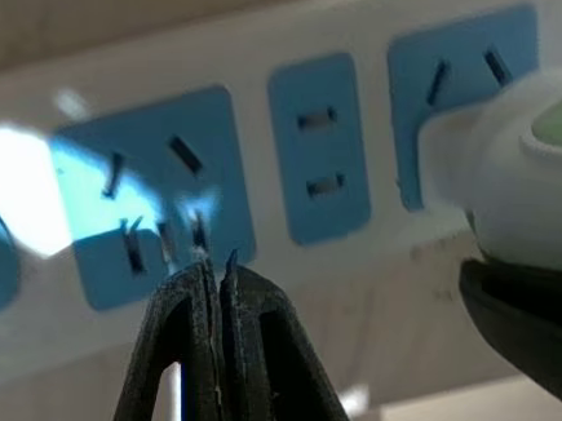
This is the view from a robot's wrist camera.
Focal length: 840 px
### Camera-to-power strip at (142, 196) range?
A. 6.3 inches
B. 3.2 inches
A

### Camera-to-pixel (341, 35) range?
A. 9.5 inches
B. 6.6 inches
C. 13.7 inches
B

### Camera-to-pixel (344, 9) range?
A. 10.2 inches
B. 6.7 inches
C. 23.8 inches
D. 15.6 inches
B

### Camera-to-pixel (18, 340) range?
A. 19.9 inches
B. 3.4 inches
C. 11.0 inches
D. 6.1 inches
D

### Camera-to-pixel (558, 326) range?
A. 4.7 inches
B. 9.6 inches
A

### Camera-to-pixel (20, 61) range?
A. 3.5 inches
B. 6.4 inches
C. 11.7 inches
B

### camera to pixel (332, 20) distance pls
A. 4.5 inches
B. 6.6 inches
B

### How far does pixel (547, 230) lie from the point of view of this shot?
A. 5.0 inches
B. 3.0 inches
A

